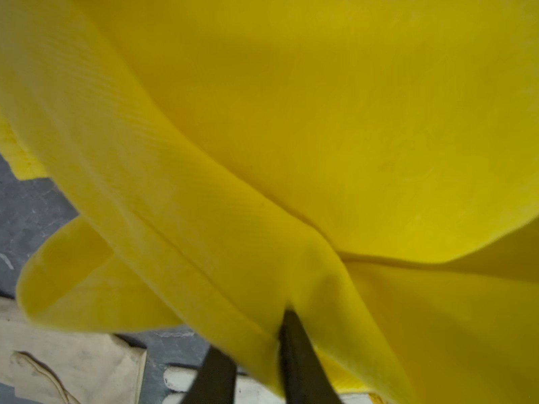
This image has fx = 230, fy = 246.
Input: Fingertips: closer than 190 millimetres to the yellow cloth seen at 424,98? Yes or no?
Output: Yes
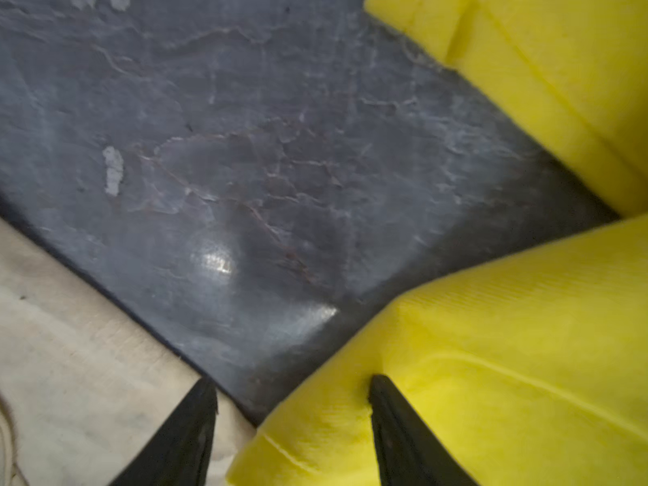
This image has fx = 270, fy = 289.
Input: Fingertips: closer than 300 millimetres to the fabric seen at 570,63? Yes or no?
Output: Yes
